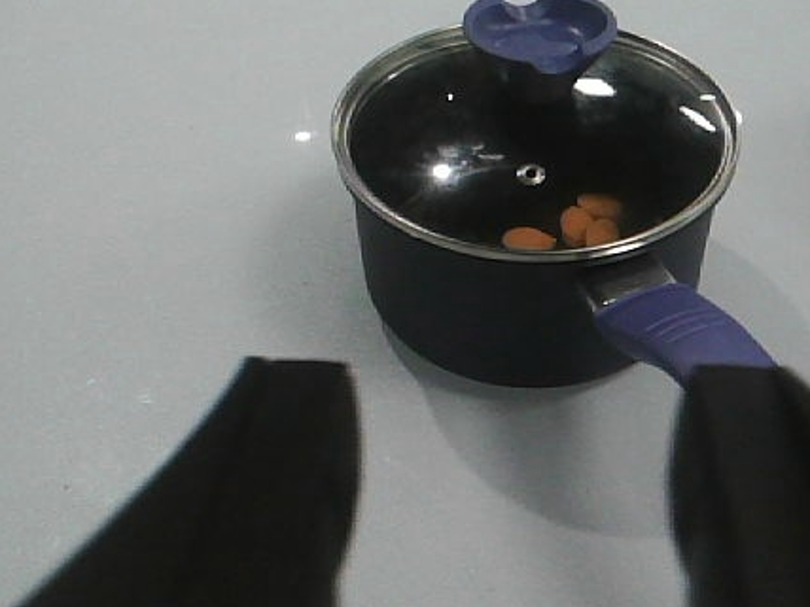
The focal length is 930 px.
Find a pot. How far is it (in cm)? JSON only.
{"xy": [441, 120], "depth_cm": 45.6}
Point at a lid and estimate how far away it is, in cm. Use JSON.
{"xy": [568, 193], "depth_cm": 46.6}
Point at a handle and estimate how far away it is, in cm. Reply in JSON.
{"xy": [665, 326], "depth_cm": 30.6}
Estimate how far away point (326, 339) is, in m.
0.425
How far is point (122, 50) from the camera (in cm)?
60.4
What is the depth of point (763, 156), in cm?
52.6
